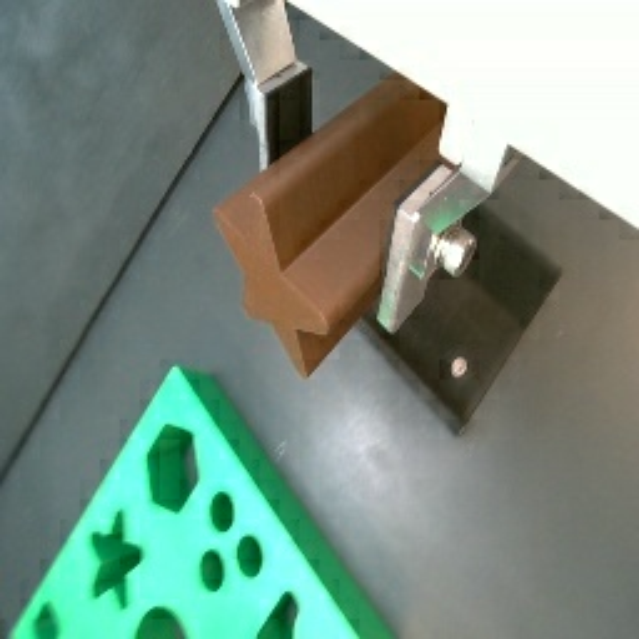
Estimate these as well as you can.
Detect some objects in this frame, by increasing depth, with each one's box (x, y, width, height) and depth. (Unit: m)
- black metal plate: [364, 207, 195, 225], 0.291 m
- green shape sorter board: [12, 367, 380, 272], 0.292 m

